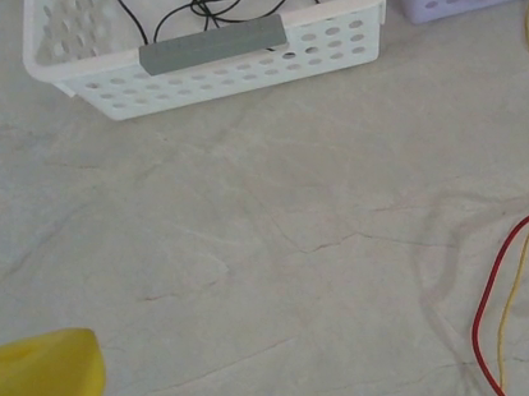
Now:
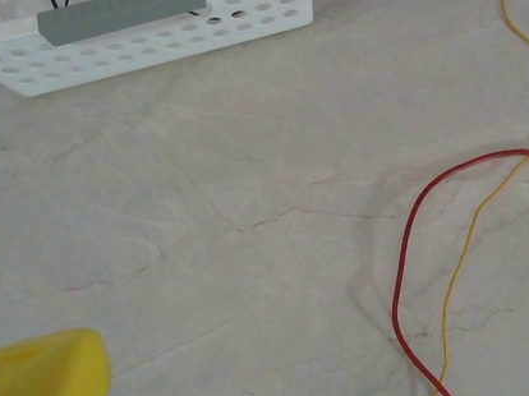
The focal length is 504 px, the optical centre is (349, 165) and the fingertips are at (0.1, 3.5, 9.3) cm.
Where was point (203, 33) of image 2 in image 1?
[278, 67]
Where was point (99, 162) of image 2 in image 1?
[176, 183]
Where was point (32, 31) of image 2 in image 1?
[133, 62]
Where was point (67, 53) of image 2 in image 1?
[157, 81]
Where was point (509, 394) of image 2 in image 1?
out of view
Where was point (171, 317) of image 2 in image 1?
[237, 331]
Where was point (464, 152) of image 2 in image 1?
[521, 185]
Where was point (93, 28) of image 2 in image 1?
[185, 61]
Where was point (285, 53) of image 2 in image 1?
[350, 86]
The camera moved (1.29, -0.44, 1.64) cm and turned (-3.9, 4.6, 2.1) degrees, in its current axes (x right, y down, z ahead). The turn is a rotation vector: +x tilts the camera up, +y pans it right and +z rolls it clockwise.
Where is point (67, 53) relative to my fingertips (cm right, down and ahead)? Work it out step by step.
Same point in image 1: (157, 81)
Lens distortion: small, but there's too little parallax to triangulate reliably
Depth by eye ≈ 27.4 cm
Right of the camera ≈ -15.5 cm
Down from the camera ≈ -6.2 cm
Offset = (right, down, depth) − fingertips = (-15.5, -6.2, 27.4) − (0.1, 3.5, 9.3) = (-15.6, -9.7, 18.1) cm
Is that point where the fingertips would close? no
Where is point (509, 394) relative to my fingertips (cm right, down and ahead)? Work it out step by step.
Same point in image 1: out of view, so can't triangulate
Depth by eye ≈ 26.9 cm
Right of the camera ≈ 8.6 cm
Down from the camera ≈ 12.4 cm
Offset = (right, down, depth) − fingertips = (8.6, 12.4, 26.9) − (0.1, 3.5, 9.3) = (8.5, 8.9, 17.6) cm
Is that point where the fingertips would close? no
